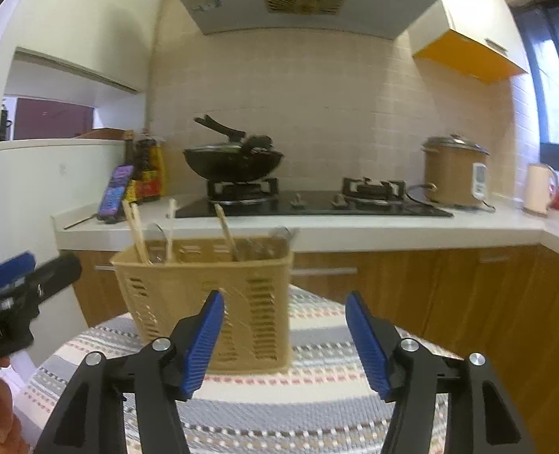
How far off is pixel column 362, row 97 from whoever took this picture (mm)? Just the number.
925
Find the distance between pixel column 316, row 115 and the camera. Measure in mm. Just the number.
954
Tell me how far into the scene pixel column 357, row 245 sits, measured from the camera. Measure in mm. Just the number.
461
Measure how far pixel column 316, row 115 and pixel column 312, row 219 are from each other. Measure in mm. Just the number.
646
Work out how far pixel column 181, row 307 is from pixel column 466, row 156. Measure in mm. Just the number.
901
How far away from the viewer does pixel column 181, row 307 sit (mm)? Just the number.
219
